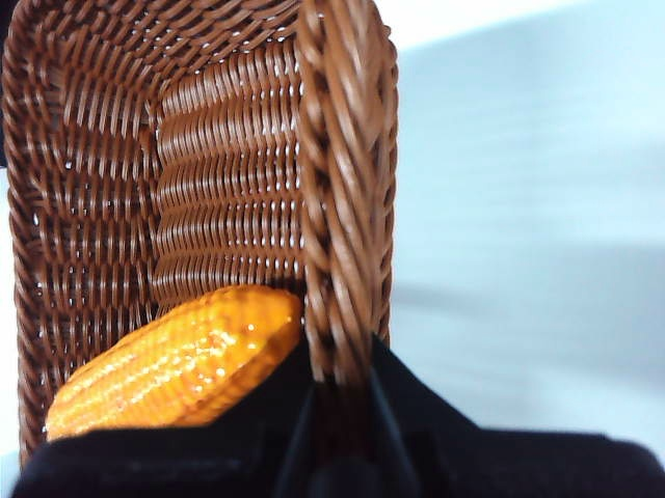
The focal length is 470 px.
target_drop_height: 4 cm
Tell me the distance from the viewpoint to the brown wicker basket at 208,186. Measure in cm. Just the number.
22.3
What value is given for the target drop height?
The target drop height is 4 cm.
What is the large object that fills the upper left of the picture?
It is a brown wicker basket.
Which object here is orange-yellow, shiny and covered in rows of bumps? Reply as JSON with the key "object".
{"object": "corn"}
How far into the scene is the spot at pixel 399,119, counting from the camera? Measure in cm. Just the number.
35.1
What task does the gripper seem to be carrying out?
It seems to be gripping the side of a woven container, perhaps to move it along with what's inside.
Depth estimate for the orange-yellow corn at 175,366, please. Measure in cm. Just the number.
14.5
Now find how far the spot at pixel 249,424 is from the spot at pixel 212,227. Measure in cm. Just the number.
15.2
